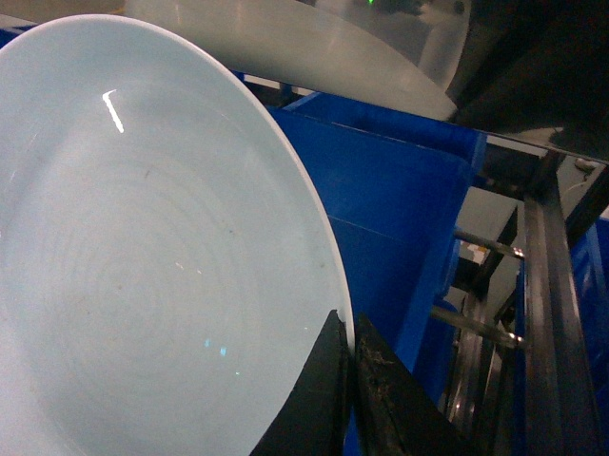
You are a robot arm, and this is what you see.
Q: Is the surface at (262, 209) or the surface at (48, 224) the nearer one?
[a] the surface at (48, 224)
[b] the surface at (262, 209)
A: b
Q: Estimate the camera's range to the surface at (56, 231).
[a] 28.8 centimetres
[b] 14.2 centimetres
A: b
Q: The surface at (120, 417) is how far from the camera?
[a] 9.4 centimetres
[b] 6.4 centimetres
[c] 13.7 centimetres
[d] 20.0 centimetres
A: c
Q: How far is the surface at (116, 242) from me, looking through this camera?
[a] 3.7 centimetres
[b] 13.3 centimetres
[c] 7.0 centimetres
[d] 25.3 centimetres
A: b
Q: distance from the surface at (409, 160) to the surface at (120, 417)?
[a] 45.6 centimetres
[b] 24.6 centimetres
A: a
